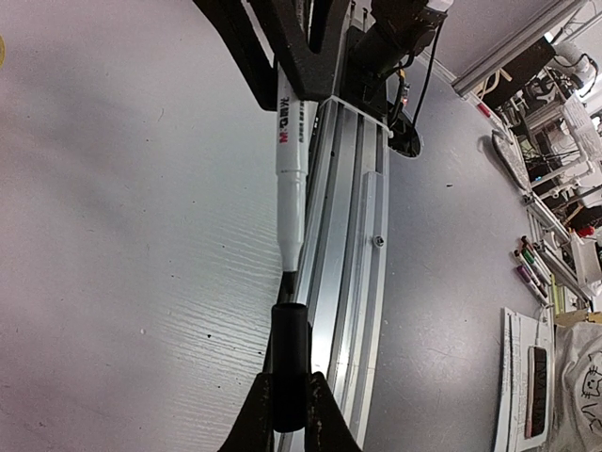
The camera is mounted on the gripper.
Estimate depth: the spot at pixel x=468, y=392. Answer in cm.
It's about 30.6 cm away.
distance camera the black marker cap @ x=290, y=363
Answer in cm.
Maybe 8.7 cm.
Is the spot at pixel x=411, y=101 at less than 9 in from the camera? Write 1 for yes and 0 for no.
0
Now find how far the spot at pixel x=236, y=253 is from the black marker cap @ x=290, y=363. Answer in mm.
I get 173 mm.
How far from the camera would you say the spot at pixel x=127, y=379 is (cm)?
Estimated at 17.9 cm.
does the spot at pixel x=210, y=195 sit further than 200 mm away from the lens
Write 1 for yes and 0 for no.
1
